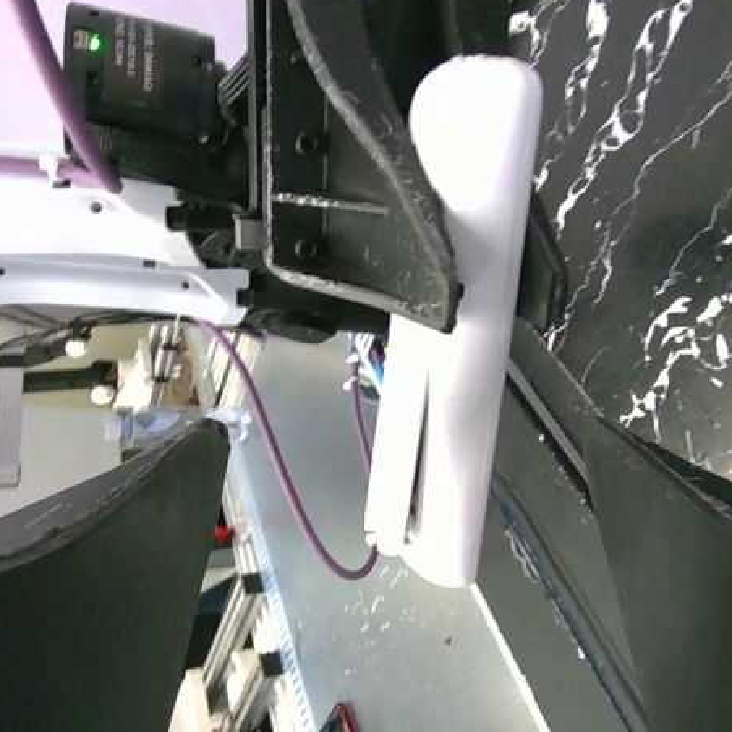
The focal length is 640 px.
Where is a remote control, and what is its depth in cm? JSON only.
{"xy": [467, 295], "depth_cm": 14.7}
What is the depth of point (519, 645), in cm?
40.7
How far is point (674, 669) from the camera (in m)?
0.099
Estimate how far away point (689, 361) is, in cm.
32.3
